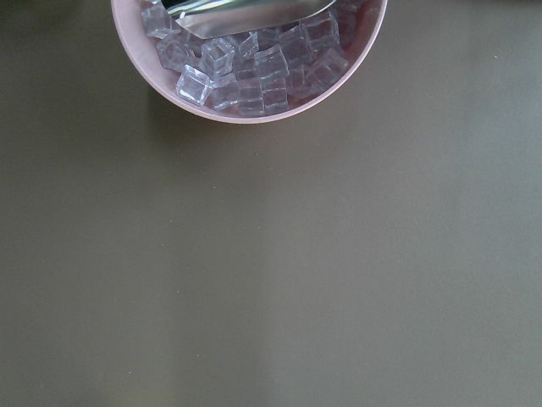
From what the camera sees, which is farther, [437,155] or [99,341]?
[99,341]

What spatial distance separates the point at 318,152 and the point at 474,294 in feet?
0.644

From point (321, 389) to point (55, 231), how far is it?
30.3 centimetres

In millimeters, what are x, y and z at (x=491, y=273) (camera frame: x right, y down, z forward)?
(203, 66, 362)

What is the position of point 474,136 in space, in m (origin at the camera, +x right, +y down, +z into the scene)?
(0.187, -0.060, 0.360)

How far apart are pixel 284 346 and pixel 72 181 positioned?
0.864ft

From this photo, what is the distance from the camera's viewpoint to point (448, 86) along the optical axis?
0.361 meters

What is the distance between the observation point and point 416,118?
0.364 meters

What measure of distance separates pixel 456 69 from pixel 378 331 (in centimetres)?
25.4

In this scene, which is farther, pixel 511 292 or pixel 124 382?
pixel 124 382

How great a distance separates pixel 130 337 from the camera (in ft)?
1.269

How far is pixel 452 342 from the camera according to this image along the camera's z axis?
36.6 cm

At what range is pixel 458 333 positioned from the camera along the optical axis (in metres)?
0.365

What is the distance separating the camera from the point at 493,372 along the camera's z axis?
14.32 inches

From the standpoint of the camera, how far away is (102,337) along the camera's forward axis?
389 millimetres

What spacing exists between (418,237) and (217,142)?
21.1 centimetres

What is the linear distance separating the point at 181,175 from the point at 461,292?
11.25 inches

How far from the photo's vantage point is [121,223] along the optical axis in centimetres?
38.5

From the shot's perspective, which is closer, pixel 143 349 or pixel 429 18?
pixel 429 18

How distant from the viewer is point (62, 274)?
39.0 centimetres

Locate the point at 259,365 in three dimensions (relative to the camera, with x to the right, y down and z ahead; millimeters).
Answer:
(-12, 157, 379)
